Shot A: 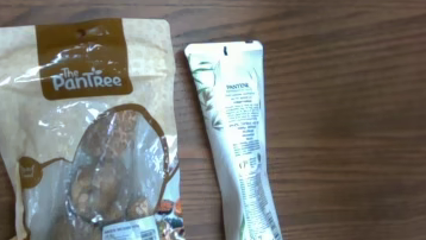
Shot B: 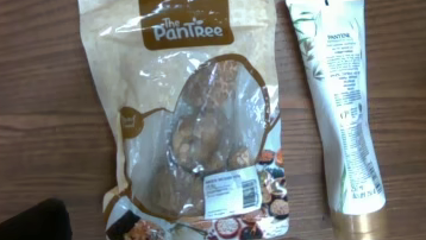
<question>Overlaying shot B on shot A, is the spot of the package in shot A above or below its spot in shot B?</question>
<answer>Below</answer>
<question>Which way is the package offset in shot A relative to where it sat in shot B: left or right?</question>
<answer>Left</answer>
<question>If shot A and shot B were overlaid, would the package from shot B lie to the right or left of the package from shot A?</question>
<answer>Right</answer>
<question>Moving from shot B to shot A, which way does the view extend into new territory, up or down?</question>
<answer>Up</answer>
